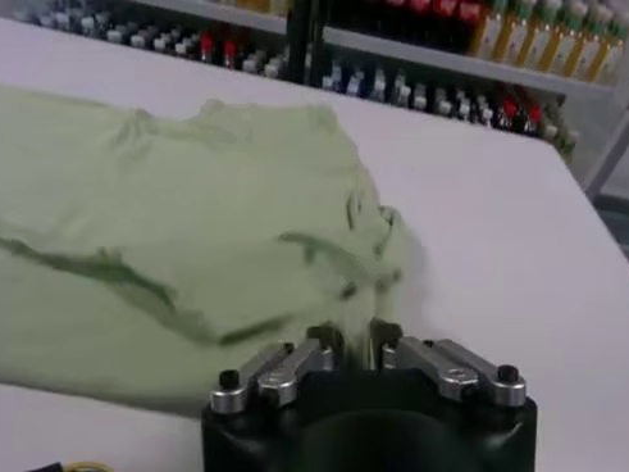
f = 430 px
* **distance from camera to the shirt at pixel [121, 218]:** 0.359 m
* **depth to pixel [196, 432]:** 0.234 m
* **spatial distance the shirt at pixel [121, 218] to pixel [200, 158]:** 0.115 m
